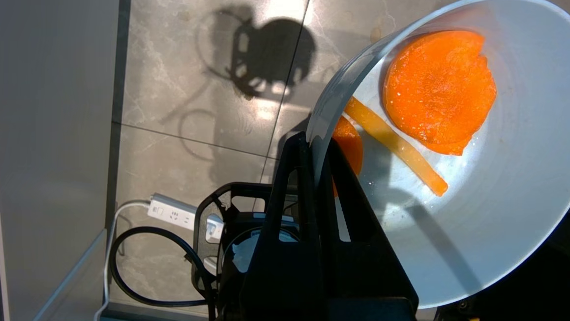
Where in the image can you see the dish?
(509, 184)

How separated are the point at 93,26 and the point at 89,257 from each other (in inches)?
19.90

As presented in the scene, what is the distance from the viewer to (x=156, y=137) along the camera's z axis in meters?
0.810

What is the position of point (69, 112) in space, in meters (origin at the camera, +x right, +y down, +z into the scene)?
(-0.350, -0.078, 0.516)

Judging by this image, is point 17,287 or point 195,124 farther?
point 195,124

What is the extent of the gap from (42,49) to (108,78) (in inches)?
8.38

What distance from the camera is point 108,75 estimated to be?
0.619 m

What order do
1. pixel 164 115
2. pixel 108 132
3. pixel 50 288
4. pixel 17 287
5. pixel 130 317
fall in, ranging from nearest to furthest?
pixel 17 287 < pixel 50 288 < pixel 108 132 < pixel 164 115 < pixel 130 317

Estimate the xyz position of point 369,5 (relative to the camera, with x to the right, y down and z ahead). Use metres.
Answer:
(0.187, -0.344, 0.711)

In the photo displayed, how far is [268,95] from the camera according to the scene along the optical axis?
78.1 cm

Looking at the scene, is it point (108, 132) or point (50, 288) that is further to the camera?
point (108, 132)

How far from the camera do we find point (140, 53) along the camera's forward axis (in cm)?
72.7

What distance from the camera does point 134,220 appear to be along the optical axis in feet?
2.974

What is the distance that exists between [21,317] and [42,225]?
0.151 metres

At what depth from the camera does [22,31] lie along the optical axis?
0.373 metres

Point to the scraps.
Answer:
(438, 91)

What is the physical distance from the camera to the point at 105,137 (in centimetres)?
67.8

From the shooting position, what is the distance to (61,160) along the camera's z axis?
1.724ft

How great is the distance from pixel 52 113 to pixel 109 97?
19.1 cm
